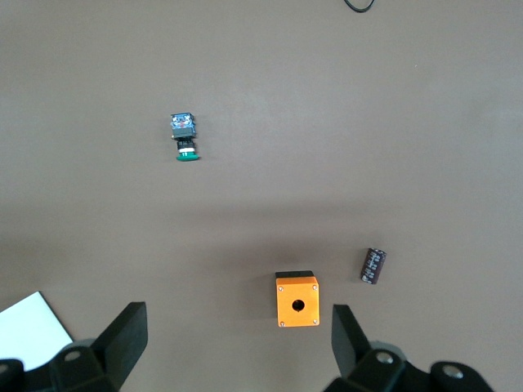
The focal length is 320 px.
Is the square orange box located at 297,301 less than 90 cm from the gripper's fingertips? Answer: yes
